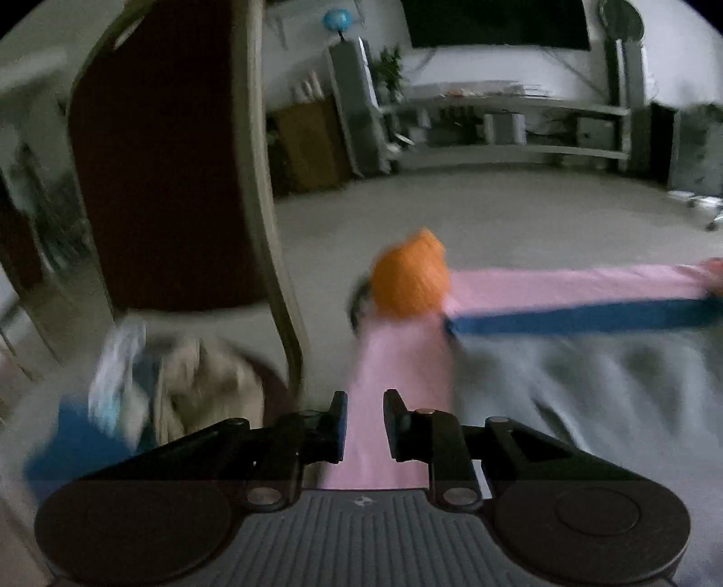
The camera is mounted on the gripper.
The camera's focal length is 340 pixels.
Estimate the depth separation of the surface at (512,82) relative to the surface at (260,236). Roughly is fine. Roughly 1.22 m.
Identify whichever of the surface at (428,398) and the surface at (493,131) lies farther from the camera. The surface at (493,131).
Find the depth of the surface at (623,334). Roughly is fine. Roughly 0.31 m.
Would you say the surface at (347,221) is behind the surface at (367,353), depth-wise, from the camera's view? Yes.
Estimate the true distance between the surface at (347,221) and the surface at (623,334). Roughly is fine. Roughly 1.50 m.
